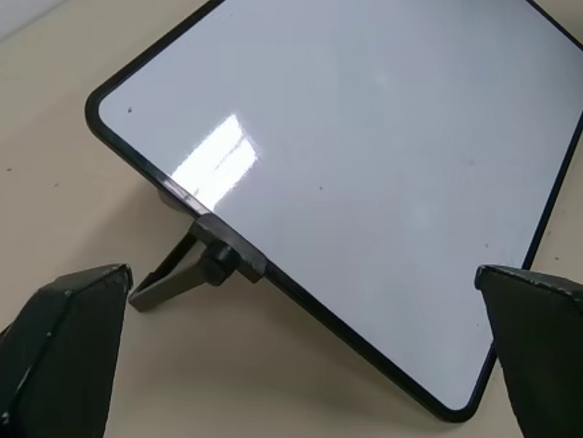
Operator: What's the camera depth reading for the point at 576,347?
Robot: approximately 7.4 centimetres
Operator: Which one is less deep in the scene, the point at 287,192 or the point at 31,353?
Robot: the point at 31,353
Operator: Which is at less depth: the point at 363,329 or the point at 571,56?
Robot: the point at 363,329
